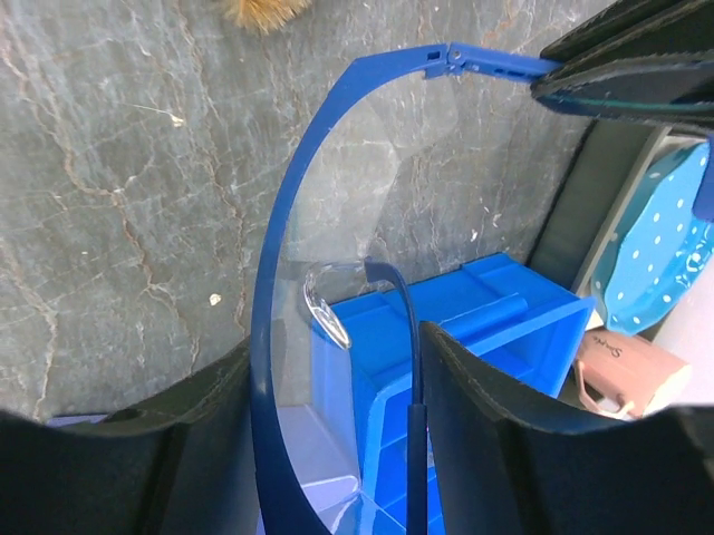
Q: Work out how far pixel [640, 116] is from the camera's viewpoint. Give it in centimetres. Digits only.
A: 12.2
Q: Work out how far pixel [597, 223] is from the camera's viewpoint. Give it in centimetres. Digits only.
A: 33.5
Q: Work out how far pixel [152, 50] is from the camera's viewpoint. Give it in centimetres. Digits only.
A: 17.3
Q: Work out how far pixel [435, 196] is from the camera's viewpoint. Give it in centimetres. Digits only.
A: 29.9
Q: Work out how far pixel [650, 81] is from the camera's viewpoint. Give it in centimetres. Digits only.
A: 10.8
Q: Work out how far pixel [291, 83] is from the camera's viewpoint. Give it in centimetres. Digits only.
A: 20.9
